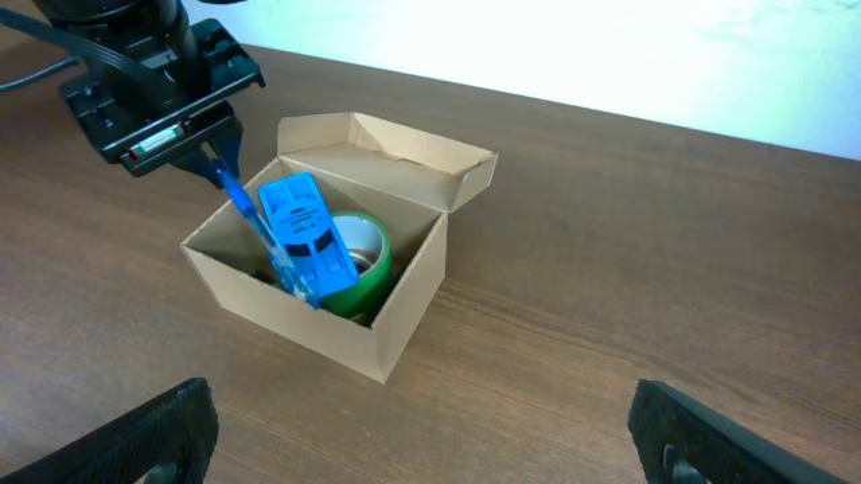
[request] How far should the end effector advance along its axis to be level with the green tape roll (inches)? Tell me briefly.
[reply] 10.3 inches along the approach axis.
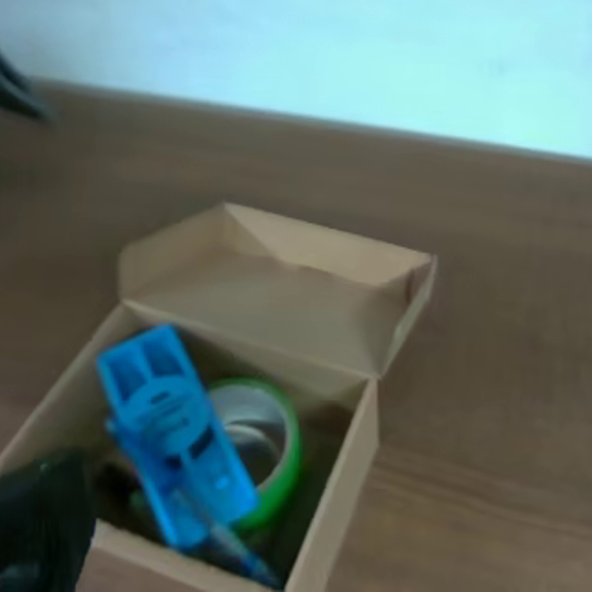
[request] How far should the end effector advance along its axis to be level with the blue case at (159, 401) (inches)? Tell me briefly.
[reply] 8.9 inches along the approach axis.
